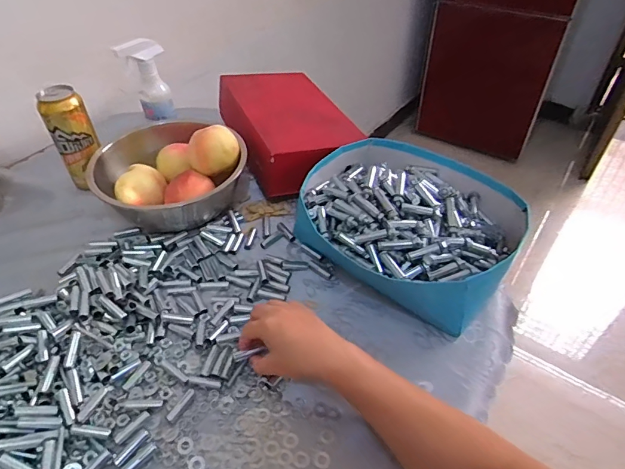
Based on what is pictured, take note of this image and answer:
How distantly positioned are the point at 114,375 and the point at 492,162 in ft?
7.617

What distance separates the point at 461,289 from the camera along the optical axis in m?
0.487

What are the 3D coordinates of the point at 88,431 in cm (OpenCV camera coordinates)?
(-23.4, 20.6, 44.7)

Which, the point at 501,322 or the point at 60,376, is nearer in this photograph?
the point at 60,376

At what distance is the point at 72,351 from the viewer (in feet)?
1.619

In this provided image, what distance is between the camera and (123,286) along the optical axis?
21.85 inches

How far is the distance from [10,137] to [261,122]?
504mm

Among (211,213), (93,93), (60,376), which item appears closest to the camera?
(60,376)

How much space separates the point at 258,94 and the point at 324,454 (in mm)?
600

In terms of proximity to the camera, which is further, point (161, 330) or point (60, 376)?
point (161, 330)

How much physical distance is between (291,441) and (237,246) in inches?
11.65

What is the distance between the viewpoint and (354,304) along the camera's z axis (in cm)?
58.0

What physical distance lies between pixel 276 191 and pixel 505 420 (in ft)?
3.269

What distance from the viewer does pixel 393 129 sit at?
7.312 ft

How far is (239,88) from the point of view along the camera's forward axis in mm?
794

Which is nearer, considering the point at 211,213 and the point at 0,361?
the point at 0,361

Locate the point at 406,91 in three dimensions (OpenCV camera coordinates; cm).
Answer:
(46.4, -71.1, 212.5)

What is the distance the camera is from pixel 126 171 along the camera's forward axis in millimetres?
654

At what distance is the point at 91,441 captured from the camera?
1.473ft

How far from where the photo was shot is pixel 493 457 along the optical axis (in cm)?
38.9

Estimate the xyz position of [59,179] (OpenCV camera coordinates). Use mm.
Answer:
(-455, -98, 769)

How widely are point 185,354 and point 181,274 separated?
0.419 ft

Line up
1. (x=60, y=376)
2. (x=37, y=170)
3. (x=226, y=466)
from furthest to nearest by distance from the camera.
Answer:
(x=37, y=170) > (x=60, y=376) > (x=226, y=466)
